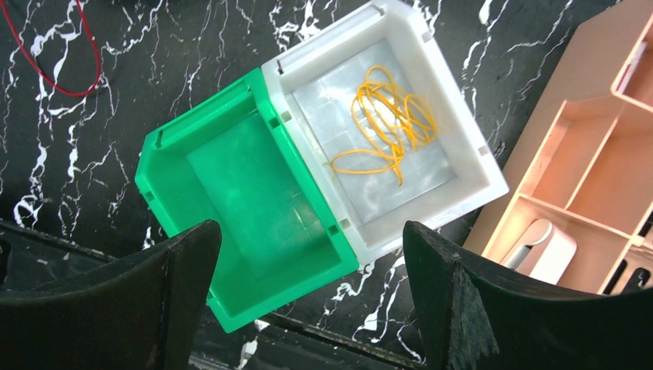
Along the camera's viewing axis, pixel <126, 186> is 33.6 cm out.
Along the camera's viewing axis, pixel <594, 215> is 25.8 cm out.
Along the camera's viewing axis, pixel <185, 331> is 10.6 cm out.
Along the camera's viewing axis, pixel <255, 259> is 33.6 cm out.
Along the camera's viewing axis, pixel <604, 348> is 4.5 cm out.
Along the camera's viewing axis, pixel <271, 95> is 24.2 cm out.
